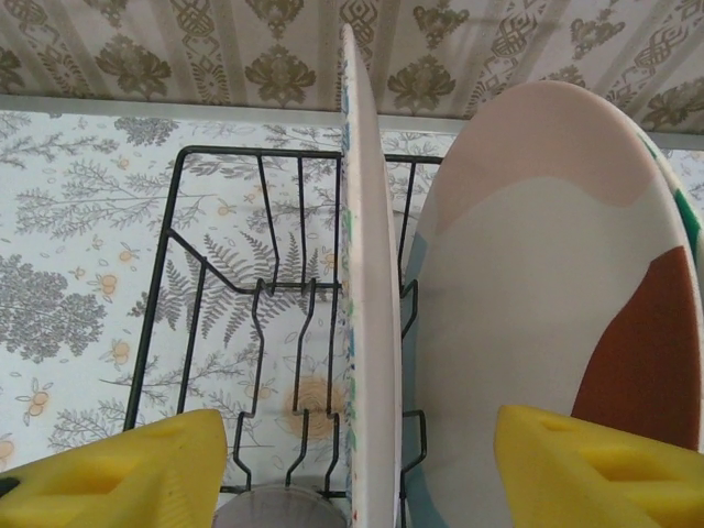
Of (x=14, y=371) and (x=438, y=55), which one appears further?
(x=438, y=55)

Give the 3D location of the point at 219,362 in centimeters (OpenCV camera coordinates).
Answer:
(-10.4, 7.6, 32.9)

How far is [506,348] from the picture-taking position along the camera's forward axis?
0.18 meters

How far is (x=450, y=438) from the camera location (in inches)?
8.77

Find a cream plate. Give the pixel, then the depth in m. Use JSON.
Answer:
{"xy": [517, 330], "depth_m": 0.175}

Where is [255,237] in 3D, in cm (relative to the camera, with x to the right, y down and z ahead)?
(-8.7, -2.3, 37.6)

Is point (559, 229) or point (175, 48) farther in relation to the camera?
point (175, 48)

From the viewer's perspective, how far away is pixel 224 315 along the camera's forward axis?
0.34 m

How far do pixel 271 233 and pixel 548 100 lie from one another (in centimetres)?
23.6

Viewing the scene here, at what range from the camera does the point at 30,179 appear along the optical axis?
14.97 inches

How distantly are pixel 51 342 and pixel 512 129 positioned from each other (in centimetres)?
35.2

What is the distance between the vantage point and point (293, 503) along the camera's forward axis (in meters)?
0.24

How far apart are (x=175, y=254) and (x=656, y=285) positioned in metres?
0.34

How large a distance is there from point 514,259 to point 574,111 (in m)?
0.06

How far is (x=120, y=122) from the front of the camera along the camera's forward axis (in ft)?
1.35

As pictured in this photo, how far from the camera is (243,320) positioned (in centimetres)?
34.5

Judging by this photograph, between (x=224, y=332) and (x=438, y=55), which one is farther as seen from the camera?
(x=438, y=55)

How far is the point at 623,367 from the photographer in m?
0.12
